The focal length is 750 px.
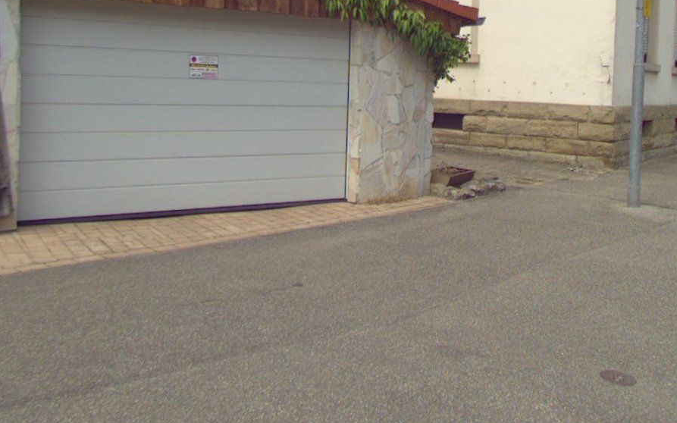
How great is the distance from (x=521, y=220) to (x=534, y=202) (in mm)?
1195

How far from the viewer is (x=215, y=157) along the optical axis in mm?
7650

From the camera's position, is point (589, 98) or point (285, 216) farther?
point (589, 98)

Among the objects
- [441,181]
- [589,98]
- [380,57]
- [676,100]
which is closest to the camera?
[380,57]

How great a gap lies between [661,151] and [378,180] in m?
8.71

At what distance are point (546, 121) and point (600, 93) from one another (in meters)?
1.05

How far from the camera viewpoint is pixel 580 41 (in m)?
12.6

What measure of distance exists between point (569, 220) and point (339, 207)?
2400 mm

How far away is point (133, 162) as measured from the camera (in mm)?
7217

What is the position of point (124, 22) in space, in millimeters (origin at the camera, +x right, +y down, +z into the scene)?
(-1997, -1704, 6965)

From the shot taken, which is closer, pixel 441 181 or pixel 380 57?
pixel 380 57

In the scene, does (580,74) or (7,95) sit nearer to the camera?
(7,95)

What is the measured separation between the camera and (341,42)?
8.23m

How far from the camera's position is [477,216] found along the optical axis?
776 cm

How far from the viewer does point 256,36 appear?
769cm

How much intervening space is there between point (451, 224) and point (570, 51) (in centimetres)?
676

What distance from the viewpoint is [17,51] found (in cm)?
646

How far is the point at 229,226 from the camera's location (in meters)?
7.07

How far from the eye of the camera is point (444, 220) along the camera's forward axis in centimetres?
755

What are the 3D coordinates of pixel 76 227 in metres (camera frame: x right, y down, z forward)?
(-2.30, 0.12, 6.78)

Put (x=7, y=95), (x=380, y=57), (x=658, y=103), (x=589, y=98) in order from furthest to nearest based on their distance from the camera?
(x=658, y=103), (x=589, y=98), (x=380, y=57), (x=7, y=95)

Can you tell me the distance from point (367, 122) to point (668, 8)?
9.33 m

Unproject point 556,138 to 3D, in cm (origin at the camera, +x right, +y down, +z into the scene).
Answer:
(384, -124, 1309)
